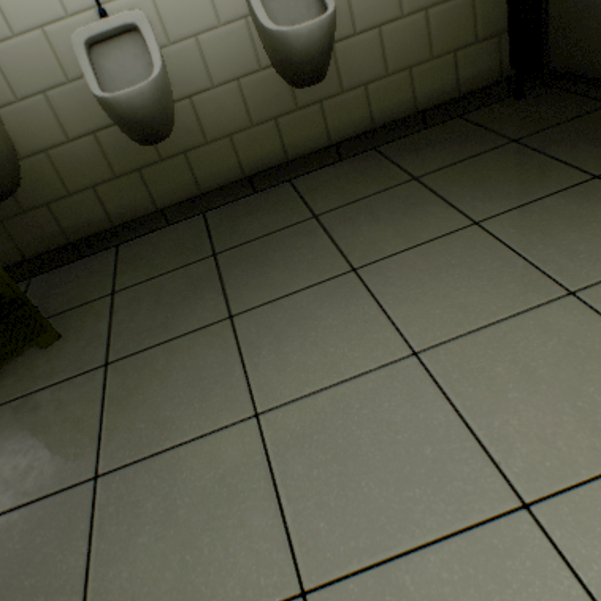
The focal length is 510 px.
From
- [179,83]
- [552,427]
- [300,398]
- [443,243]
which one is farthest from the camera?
[179,83]

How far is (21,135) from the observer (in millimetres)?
2241

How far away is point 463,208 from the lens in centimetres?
209

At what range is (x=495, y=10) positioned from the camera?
100 inches

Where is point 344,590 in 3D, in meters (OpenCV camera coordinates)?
(0.08, 0.59, 1.12)

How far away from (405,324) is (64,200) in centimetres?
183

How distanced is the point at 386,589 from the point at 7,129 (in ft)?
7.71

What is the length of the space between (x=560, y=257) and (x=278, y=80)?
153 cm

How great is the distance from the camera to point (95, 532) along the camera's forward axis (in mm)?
1353

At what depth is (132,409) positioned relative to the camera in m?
1.67

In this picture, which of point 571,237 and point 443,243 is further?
point 443,243

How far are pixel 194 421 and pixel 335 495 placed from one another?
0.51 m

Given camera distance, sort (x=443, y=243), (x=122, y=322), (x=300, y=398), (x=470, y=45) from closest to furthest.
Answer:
(x=300, y=398), (x=443, y=243), (x=122, y=322), (x=470, y=45)

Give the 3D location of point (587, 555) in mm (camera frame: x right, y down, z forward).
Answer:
(535, 475, 1068)

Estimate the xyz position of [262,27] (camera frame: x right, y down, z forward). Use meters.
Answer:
(-0.17, -1.21, 2.12)

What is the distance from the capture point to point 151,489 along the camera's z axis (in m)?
1.41

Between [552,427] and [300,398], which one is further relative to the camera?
[300,398]

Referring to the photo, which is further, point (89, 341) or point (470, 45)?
point (470, 45)

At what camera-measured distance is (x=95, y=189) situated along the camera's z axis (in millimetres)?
2481

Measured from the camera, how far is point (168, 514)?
1.34 m

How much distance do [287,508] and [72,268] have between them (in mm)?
1885

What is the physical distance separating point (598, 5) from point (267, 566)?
234 centimetres

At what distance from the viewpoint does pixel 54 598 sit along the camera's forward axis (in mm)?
1242
